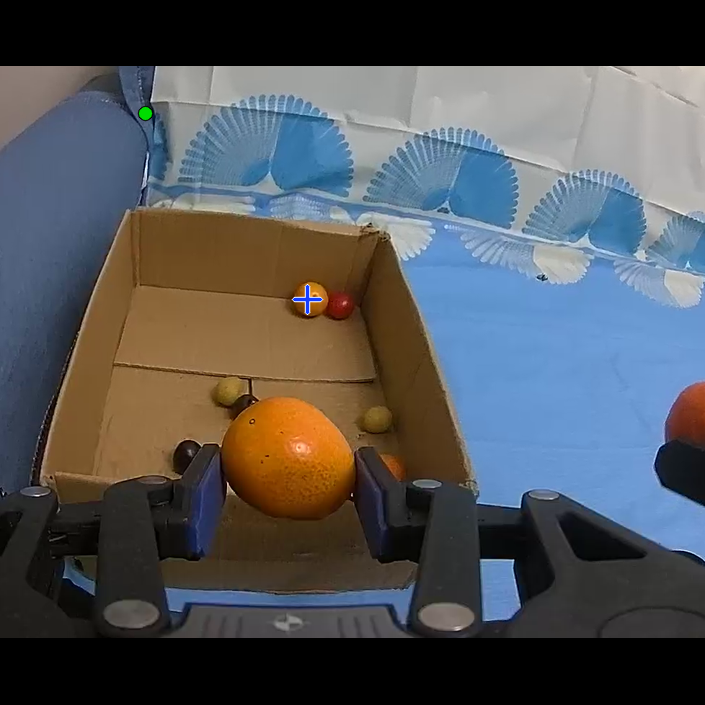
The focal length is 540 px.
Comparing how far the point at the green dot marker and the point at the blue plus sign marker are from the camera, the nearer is the point at the blue plus sign marker.
